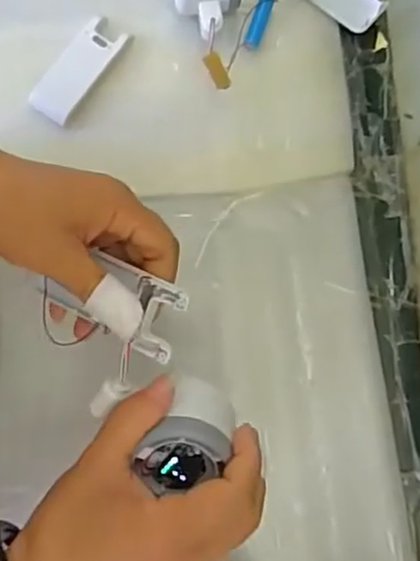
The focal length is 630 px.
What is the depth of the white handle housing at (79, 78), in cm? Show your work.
Opposite edges: (106, 19), (35, 111)
Actual size ≈ 10.0 cm
Size in the image = √((106 - 35)² + (111 - 19)²) = 116 px
Depth = focal length · actual size / size in the image = 630 · 10.0 / 116 = 54.3 cm
